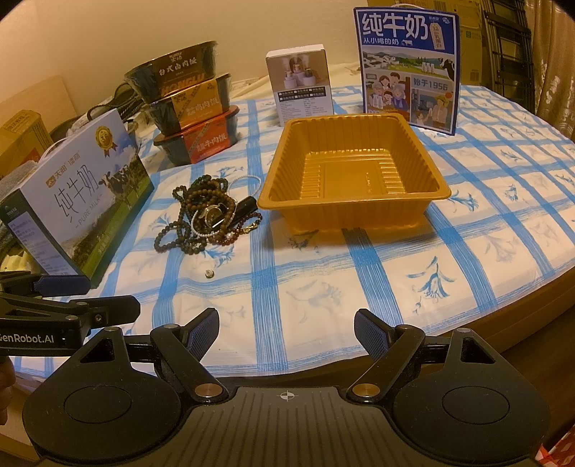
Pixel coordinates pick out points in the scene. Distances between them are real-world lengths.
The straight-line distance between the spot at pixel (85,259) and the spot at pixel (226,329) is 25.9 centimeters.
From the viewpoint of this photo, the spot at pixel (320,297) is 26.7 centimeters away.
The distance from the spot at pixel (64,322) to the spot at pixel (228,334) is 17.3 centimeters.
